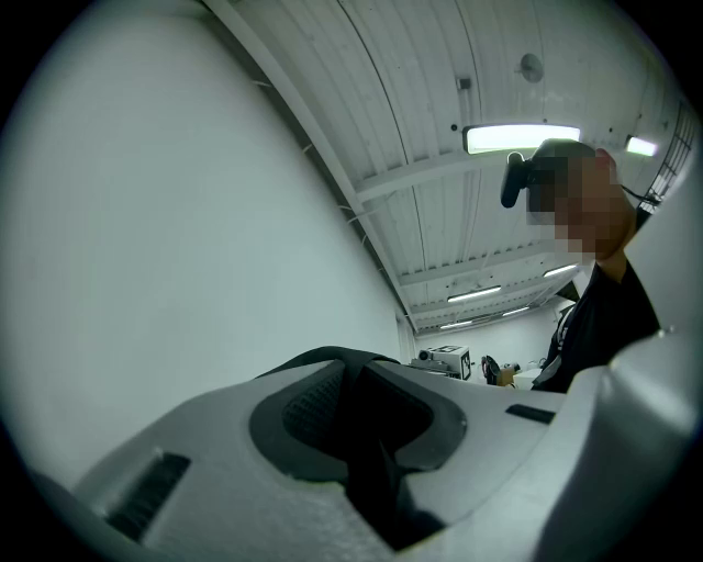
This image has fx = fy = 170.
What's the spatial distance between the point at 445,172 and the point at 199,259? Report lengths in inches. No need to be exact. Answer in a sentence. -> The point at 445,172 and the point at 199,259 are 63 in apart.
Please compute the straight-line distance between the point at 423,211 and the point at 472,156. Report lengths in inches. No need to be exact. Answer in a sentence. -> The segment joining the point at 423,211 and the point at 472,156 has a length of 30 in.
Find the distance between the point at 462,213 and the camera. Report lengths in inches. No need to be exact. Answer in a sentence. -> The point at 462,213 appears at a camera distance of 65 in.
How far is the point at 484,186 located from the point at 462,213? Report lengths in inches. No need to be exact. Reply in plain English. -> Straight-line distance, the point at 484,186 to the point at 462,213: 16 in.
